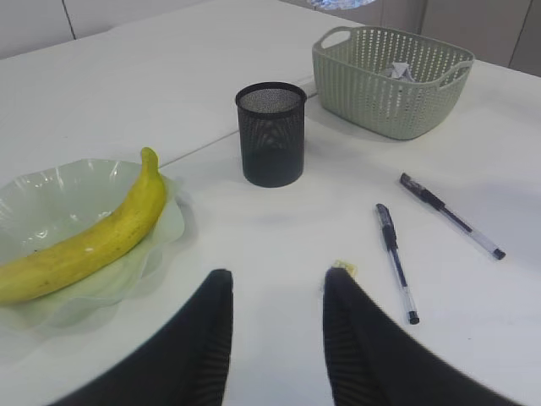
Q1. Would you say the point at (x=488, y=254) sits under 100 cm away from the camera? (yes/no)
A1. Yes.

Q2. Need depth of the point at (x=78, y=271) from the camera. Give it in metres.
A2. 0.39 m.

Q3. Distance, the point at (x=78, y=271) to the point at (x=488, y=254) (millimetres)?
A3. 397 mm.

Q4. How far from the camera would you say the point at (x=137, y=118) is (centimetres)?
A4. 65 cm.

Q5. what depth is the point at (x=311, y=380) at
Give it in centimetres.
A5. 33 cm.

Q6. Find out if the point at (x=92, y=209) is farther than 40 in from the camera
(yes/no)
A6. No.

